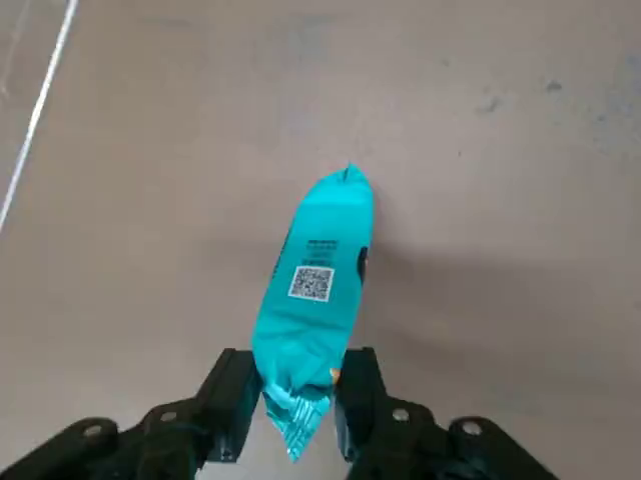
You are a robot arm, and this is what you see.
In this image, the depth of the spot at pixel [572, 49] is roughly 21.4 cm.
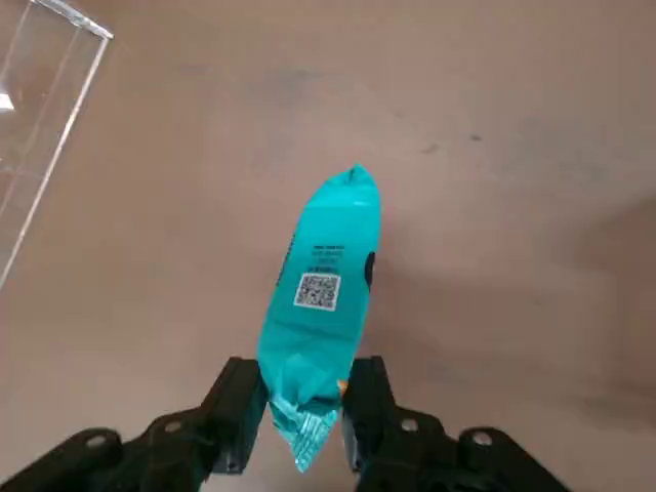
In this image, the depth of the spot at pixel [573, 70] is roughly 29.3 cm.
